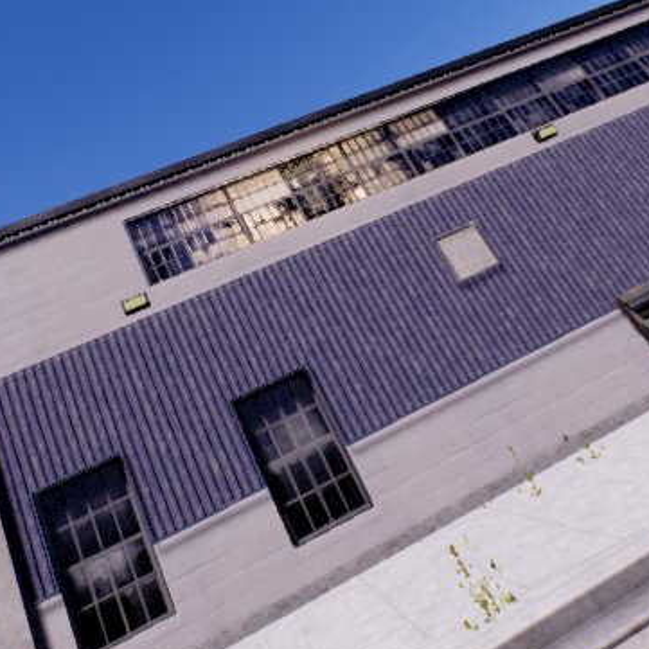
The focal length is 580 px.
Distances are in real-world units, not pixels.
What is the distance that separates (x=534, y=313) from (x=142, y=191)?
7.94 m

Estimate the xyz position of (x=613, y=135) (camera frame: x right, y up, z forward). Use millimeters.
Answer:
(6278, 4255, 13243)

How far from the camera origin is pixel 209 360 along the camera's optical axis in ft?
34.0

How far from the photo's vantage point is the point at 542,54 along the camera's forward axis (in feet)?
44.5

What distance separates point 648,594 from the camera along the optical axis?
589 centimetres

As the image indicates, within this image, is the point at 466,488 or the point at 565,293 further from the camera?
the point at 565,293

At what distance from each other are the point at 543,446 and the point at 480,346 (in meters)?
1.92

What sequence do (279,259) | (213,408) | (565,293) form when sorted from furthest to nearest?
(565,293), (279,259), (213,408)

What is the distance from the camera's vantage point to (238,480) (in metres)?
9.98

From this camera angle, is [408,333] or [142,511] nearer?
[142,511]

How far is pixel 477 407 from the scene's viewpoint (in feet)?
36.3

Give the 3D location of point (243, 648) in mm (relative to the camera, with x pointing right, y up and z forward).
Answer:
(-1251, -4519, 9019)

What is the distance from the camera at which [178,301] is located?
10501 millimetres

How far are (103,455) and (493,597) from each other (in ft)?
20.5

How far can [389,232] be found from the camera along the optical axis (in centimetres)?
1165

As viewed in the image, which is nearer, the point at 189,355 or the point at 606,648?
the point at 606,648

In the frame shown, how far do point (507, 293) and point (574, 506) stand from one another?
4451 millimetres

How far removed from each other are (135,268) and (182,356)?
75.3 inches

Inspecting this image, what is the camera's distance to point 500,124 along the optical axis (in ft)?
42.6

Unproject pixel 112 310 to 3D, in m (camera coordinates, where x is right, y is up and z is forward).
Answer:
(-3.92, 0.27, 10.22)

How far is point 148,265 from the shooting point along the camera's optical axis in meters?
10.7

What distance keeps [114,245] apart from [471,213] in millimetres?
7217

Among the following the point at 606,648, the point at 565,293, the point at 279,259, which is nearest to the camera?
the point at 606,648
